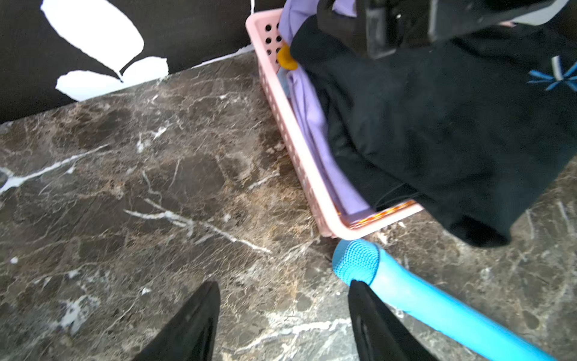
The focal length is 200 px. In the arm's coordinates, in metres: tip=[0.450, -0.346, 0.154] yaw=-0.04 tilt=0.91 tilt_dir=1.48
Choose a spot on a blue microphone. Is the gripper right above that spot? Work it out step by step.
Blue microphone: pixel (361, 261)
Going straight down, the gripper lands at: (274, 283)
Offset right in the picture ≈ 0.077 m
Offset up in the picture ≈ 0.017 m
Picture right, in the arm's axes = (cos(yaw), sin(yaw)) = (cos(-0.04), sin(-0.04)) = (0.999, -0.040)
Picture up, in the arm's axes = (-sin(yaw), cos(yaw)) = (0.040, 0.999)
Move = offset right * picture right + offset up * picture up = 0.077 * (0.999, -0.040) + 0.017 * (0.040, 0.999) = (0.078, 0.014) m
Goal = tip + move = (0.450, -0.346) + (0.078, 0.014) = (0.528, -0.332) m
Length of the move = sqrt(0.078^2 + 0.014^2) = 0.079 m
Lined up (within 0.02 m)? 0.079 >= 0.02, so no
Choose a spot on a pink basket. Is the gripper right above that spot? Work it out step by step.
Pink basket: pixel (261, 21)
Going straight down, the gripper lands at: (274, 283)
Offset right in the picture ≈ -0.024 m
Offset up in the picture ≈ 0.263 m
Picture right, in the arm's axes = (cos(yaw), sin(yaw)) = (cos(-0.04), sin(-0.04)) = (0.999, -0.040)
Picture up, in the arm's axes = (-sin(yaw), cos(yaw)) = (0.040, 0.999)
Move = offset right * picture right + offset up * picture up = -0.024 * (0.999, -0.040) + 0.263 * (0.040, 0.999) = (-0.013, 0.264) m
Goal = tip + move = (0.450, -0.346) + (-0.013, 0.264) = (0.437, -0.082) m
Length of the move = sqrt((-0.013)^2 + 0.264^2) = 0.264 m
Lined up (within 0.02 m)? 0.264 >= 0.02, so no
